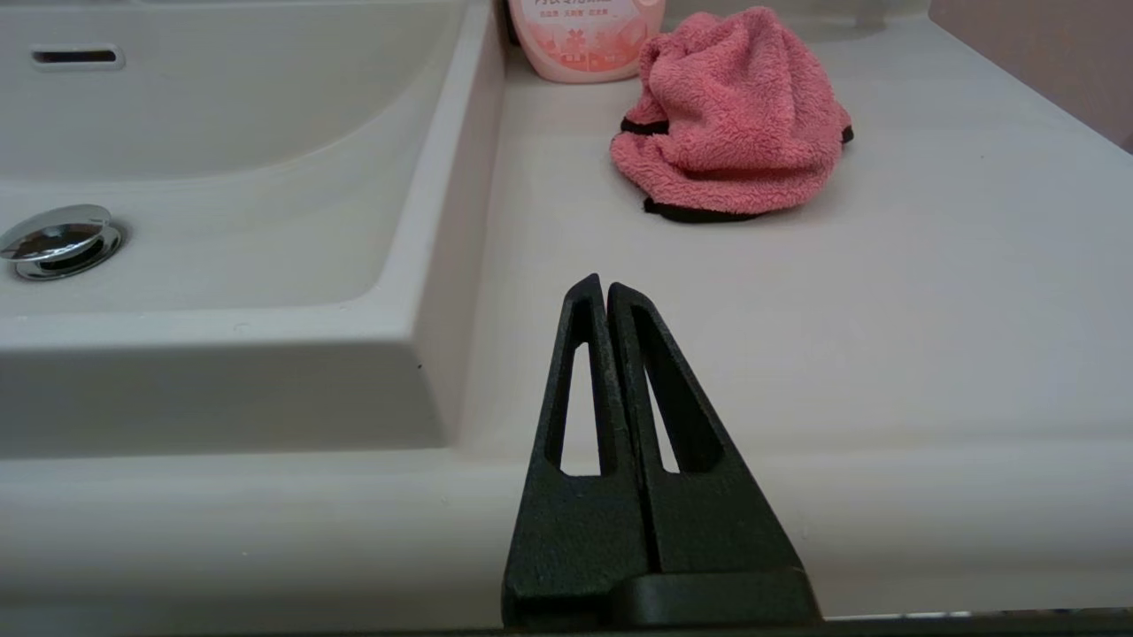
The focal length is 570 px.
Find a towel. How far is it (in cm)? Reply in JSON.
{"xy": [729, 111], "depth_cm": 28.2}
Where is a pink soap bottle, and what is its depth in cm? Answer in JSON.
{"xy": [583, 35], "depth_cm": 39.5}
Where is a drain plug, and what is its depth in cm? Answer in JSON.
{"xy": [57, 240], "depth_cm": 38.4}
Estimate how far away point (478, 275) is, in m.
0.28
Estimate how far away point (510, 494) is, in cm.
19.3
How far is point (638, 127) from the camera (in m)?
0.34
